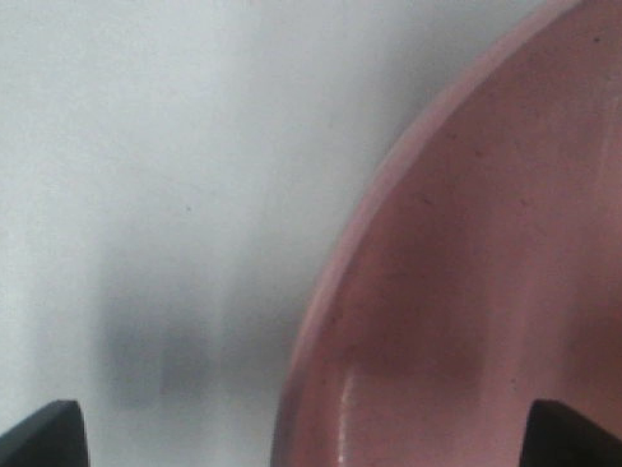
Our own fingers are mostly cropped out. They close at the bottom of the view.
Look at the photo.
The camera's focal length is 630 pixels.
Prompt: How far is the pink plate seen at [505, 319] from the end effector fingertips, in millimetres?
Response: 53 mm.

